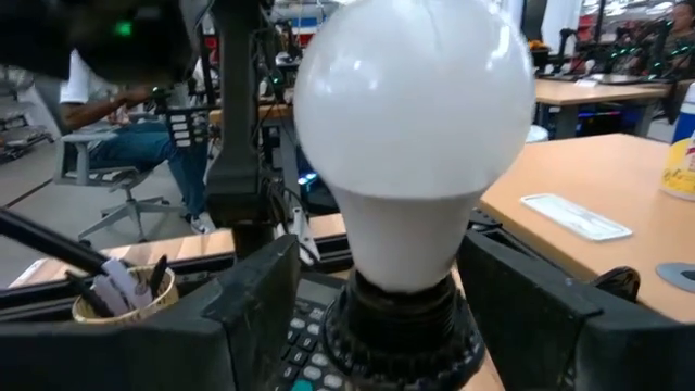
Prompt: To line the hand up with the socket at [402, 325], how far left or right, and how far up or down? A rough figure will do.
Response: 5 mm to the right and 13 mm down, then it's aligned.

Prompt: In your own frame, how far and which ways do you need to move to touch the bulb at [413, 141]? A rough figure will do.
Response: 3 mm to the right, 40 mm up and 25 mm back in the hand's frame.

